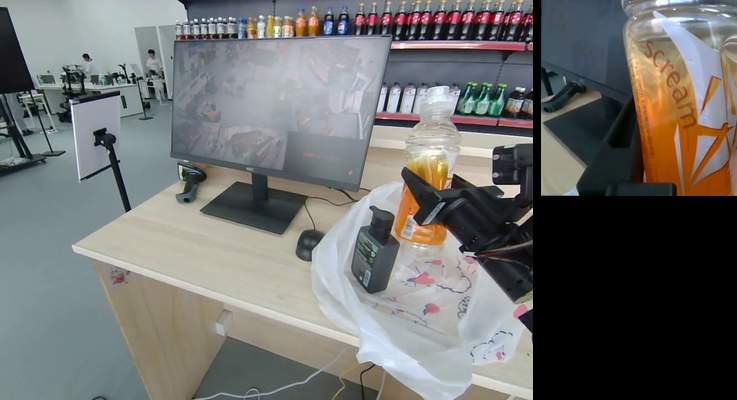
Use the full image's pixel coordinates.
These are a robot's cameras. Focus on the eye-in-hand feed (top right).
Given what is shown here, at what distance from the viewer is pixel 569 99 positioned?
57.0 cm

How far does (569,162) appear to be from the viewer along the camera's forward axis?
35.9 centimetres

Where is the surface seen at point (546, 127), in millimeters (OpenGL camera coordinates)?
(-188, -61, -475)

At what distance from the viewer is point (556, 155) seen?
1.261 ft

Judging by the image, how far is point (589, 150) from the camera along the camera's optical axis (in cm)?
36.6

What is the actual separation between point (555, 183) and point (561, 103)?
0.254 metres

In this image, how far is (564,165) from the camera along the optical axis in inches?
14.02

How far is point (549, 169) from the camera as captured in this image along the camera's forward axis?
0.355m

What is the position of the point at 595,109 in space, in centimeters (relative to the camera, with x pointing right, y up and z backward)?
(-9.3, -2.6, -48.6)

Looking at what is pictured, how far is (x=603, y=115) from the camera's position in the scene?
0.457m

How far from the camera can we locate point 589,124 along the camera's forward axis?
0.436m

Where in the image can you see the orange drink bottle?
(692, 100)
